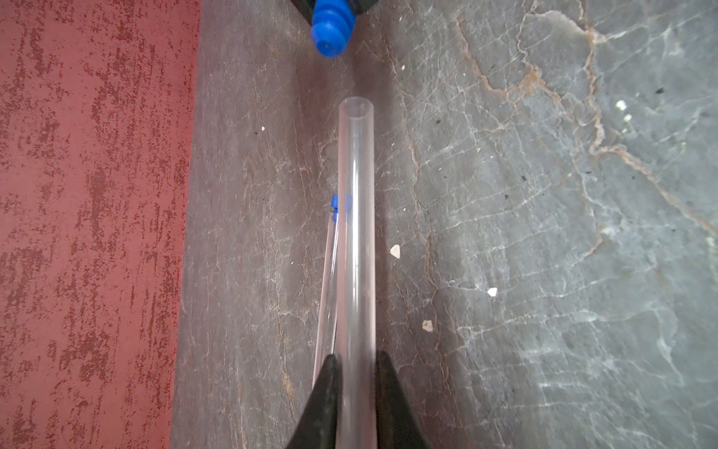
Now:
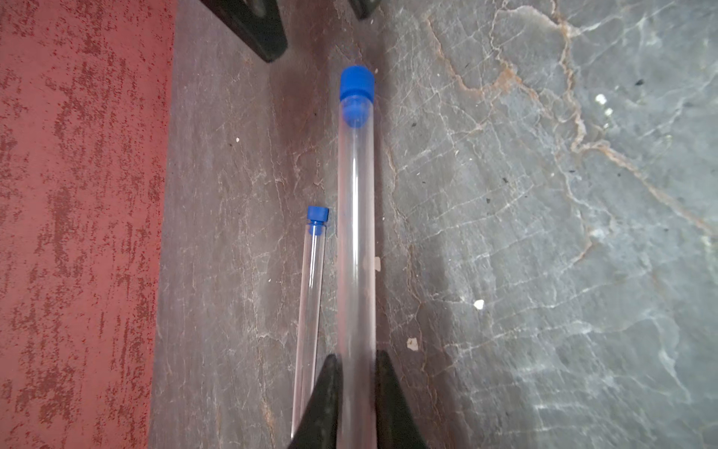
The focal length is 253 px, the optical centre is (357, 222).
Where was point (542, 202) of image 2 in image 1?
[557, 200]
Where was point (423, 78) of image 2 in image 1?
[449, 77]
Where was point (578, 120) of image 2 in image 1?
[597, 124]
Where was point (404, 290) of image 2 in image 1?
[421, 276]
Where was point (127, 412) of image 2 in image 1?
[154, 377]
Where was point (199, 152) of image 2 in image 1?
[224, 139]
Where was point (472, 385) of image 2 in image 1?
[481, 364]
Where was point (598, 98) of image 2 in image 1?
[619, 104]
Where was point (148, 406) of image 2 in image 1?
[172, 373]
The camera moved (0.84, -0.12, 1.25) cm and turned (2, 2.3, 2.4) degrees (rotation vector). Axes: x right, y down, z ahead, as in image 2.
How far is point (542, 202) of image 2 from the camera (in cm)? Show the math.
In image 1: (557, 200)
Lens distortion: small
Without the rotation = (557, 200) rotated by (-2, -2.3, -2.4) degrees = (540, 202)
Disparity in x = 540 − 542 = -2 px, too small to triangulate
Estimated depth ≈ 11.2 cm
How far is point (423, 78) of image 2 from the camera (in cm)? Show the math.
In image 1: (449, 77)
Lens distortion: small, but non-square pixels can throw off triangulation
Estimated depth ≈ 15.5 cm
